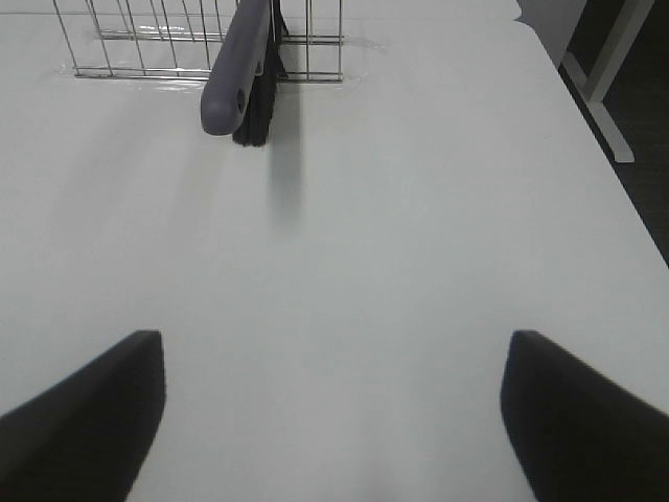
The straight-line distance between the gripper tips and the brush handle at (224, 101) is 0.266 metres.
